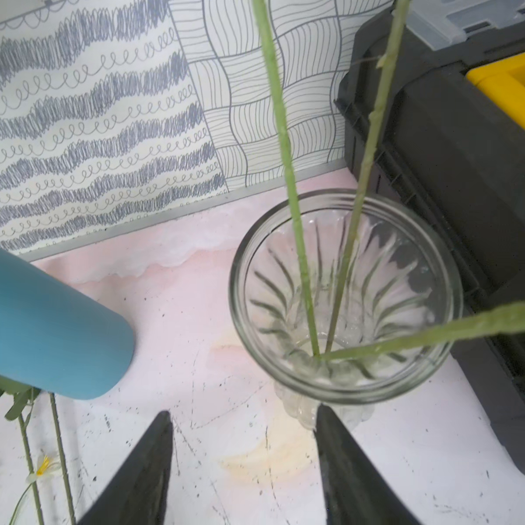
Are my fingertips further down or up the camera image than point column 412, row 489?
The fingertips are further up in the camera image.

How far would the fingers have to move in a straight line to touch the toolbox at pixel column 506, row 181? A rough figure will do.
Looks like 212 mm.

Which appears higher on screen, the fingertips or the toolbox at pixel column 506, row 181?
In the picture, the toolbox at pixel column 506, row 181 appears higher than the fingertips.

